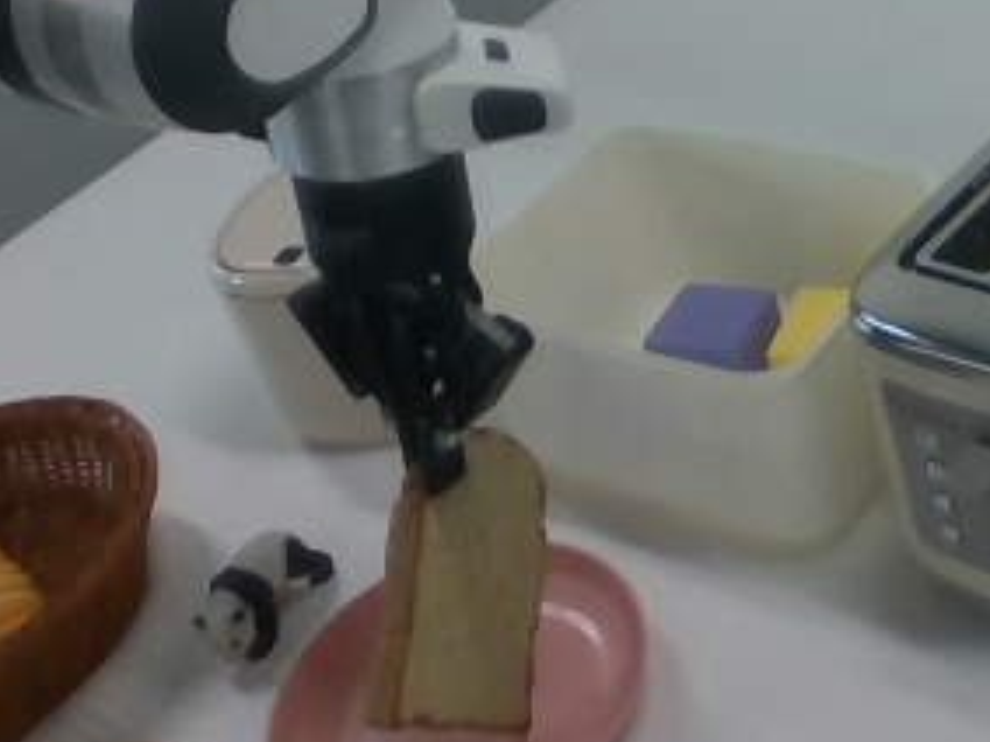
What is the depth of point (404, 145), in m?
0.888
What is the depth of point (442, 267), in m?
0.929
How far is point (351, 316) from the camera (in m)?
0.962
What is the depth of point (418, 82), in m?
0.882
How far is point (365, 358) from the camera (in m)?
0.975
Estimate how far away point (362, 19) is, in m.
0.827
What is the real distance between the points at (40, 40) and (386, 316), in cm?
21.7
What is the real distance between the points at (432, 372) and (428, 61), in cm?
16.1
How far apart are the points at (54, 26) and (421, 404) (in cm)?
26.9
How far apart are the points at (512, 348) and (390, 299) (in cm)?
6.2
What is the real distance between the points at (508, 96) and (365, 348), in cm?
15.4
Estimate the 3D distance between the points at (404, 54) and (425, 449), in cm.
21.3
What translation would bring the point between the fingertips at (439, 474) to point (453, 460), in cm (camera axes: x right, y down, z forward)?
1.0, -0.9, -2.1
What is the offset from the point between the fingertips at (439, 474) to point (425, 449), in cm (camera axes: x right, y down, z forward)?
-0.3, -1.5, -2.2
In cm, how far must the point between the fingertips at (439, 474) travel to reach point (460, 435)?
3.2
